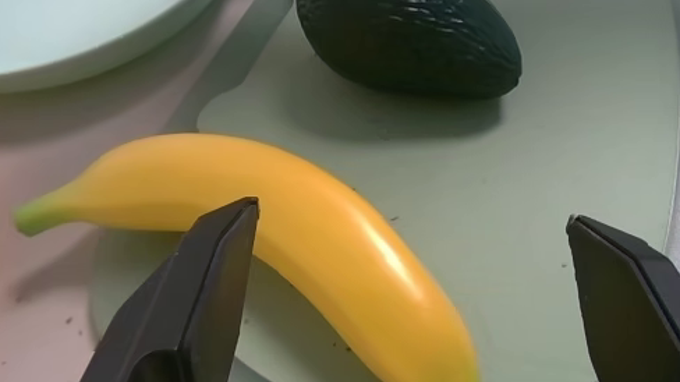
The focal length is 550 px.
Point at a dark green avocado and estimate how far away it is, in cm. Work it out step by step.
Position in the image: (390, 14)
Endpoints: (295, 3), (506, 24)
Size in the image = √((506 - 295)² + (24 - 3)²) = 212 px
Real size ≈ 8.6 cm
Depth = focal length · real size / size in the image = 550 · 8.6 / 212 = 22.3 cm
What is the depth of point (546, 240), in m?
0.19
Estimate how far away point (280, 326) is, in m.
0.18
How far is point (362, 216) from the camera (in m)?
0.17
